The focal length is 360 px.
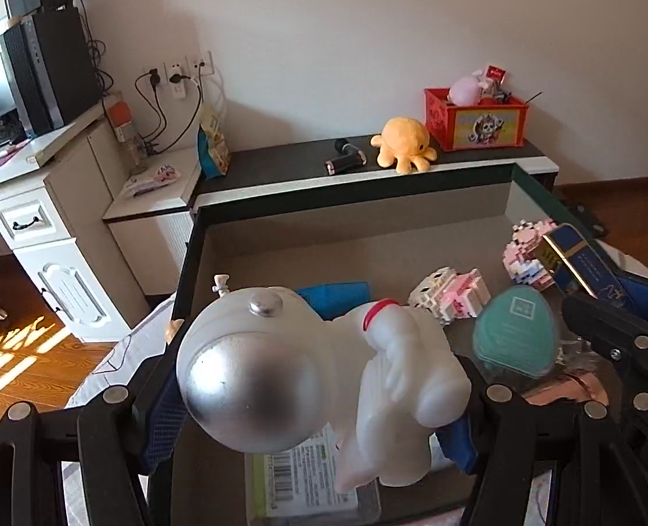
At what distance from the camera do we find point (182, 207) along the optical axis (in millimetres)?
944

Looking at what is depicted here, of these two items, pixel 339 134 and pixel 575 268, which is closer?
pixel 575 268

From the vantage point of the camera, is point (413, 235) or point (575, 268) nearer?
point (575, 268)

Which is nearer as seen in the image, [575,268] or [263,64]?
[575,268]

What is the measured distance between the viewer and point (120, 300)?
1022mm

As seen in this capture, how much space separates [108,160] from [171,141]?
263 millimetres

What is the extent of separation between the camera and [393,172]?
0.999m

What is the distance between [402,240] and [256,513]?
0.236 meters

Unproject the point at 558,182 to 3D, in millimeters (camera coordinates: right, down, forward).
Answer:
(1180, -368, 1469)

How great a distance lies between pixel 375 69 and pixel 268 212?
1.050 meters

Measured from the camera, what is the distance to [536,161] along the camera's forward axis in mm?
1014

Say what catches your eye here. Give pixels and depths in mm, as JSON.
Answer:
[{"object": "grey storage box", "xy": [340, 230], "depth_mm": 298}, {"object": "teal pouch", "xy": [515, 329], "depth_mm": 184}, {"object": "red crate", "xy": [474, 118], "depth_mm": 1024}, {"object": "labelled packet", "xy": [312, 486], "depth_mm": 136}]

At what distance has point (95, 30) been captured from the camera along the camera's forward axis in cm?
85.7

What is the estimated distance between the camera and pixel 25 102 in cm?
68.6

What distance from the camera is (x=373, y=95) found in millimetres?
1158

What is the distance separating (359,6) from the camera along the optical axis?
0.945 metres

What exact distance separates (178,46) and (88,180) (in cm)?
54.2

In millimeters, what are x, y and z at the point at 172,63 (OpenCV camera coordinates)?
(-516, -673, 999)
